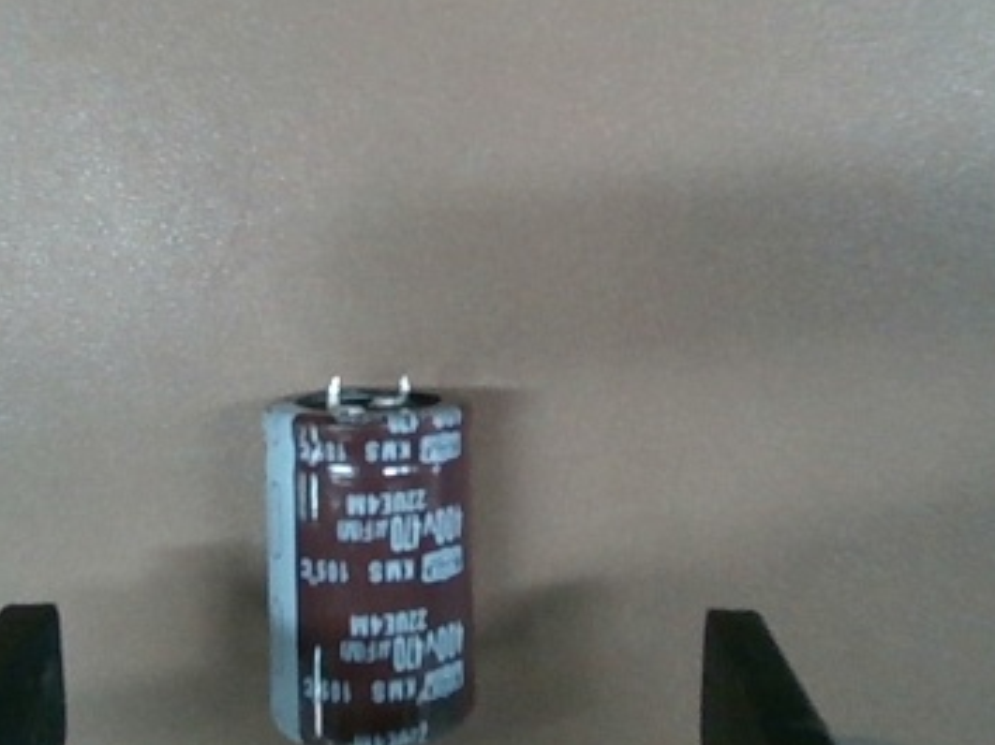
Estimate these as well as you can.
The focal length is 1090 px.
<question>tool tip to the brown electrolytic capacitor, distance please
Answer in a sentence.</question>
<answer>The straight-line distance between the gripper tips and the brown electrolytic capacitor is 27 mm.</answer>
